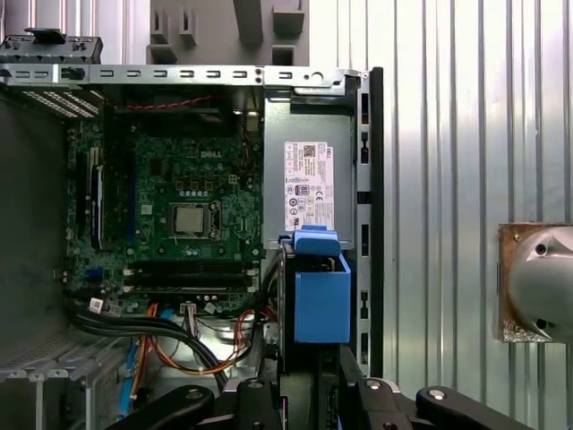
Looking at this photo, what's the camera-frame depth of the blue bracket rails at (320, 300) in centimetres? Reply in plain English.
About 12.3 cm.

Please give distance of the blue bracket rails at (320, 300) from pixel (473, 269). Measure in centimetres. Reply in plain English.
The distance is about 42.5 cm.

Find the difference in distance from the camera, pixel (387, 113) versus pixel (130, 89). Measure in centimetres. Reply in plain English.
17.4 cm farther.

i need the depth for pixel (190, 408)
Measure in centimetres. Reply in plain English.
Maybe 9.8 cm.

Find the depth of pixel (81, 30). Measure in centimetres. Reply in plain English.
I'd estimate 45.8 cm.

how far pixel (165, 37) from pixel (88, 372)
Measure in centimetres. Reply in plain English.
It's about 38.9 cm.

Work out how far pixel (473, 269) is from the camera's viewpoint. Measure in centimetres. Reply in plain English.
That's 47.3 cm.

